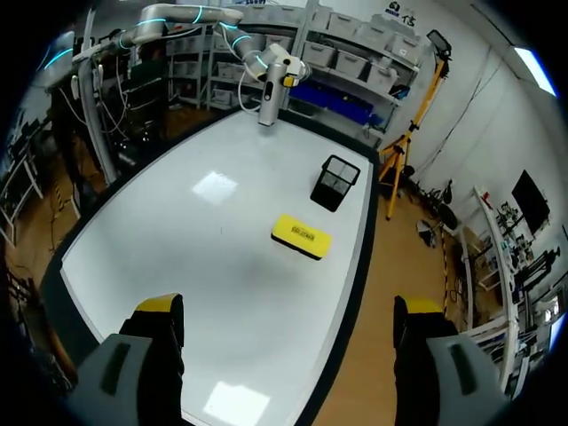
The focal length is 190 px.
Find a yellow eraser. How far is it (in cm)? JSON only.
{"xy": [290, 232], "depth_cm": 34.5}
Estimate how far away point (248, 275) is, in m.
0.305
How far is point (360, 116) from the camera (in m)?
1.574
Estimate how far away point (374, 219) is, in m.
0.462
